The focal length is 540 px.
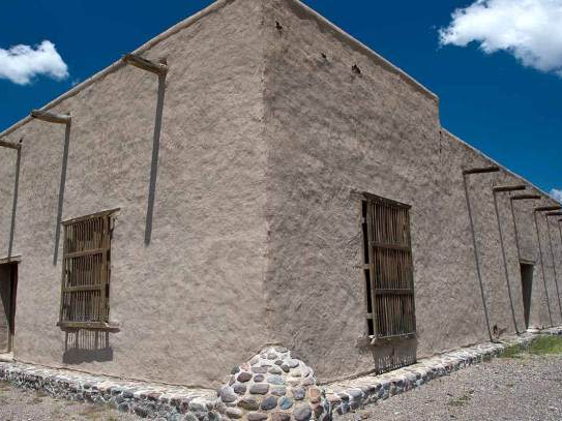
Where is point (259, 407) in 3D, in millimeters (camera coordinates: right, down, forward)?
(-197, 1738, 4770)

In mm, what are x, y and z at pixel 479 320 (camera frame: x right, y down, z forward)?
(3441, 1910, 9723)

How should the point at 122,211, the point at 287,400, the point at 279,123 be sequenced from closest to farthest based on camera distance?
the point at 287,400
the point at 279,123
the point at 122,211

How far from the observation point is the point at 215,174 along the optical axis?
5.77m

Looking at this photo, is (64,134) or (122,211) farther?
(64,134)

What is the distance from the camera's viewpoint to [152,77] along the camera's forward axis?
6726 millimetres

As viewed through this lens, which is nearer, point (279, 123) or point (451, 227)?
point (279, 123)

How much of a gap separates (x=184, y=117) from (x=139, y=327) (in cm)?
252

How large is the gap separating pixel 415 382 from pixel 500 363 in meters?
2.65

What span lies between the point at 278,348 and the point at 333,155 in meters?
2.40

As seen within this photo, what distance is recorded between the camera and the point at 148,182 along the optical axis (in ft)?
21.0

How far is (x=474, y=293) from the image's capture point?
9643 millimetres

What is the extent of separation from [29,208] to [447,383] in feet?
22.3

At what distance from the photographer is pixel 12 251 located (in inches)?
346

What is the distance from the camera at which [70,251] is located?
7390 mm

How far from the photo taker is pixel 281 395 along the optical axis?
15.9 feet

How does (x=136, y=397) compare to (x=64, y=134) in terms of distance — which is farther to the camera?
(x=64, y=134)

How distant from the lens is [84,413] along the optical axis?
5.76 metres

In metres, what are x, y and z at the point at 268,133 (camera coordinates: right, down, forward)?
(-0.13, -0.79, 5.54)

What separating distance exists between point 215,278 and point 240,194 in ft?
2.99

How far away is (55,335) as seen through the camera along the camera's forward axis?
7.51m

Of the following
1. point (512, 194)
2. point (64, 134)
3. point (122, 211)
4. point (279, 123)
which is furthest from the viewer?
point (512, 194)

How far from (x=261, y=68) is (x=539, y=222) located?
1145 cm
